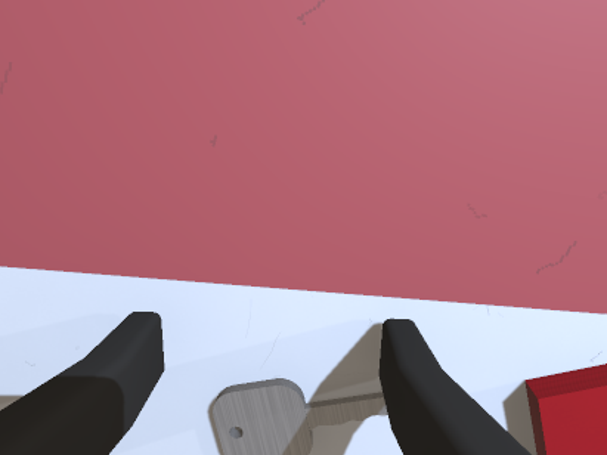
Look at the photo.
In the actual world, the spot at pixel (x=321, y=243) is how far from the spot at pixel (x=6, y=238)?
Approximately 0.084 m.
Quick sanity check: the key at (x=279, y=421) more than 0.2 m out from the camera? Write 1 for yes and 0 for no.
0
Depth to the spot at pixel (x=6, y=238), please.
Approximately 0.128 m.
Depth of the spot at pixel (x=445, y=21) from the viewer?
Approximately 0.107 m.
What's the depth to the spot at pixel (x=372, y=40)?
Approximately 0.110 m.
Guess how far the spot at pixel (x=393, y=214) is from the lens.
Approximately 0.120 m.
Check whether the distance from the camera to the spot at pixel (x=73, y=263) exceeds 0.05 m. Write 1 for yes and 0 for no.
1
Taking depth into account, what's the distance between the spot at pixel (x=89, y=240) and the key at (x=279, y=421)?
Approximately 0.072 m.
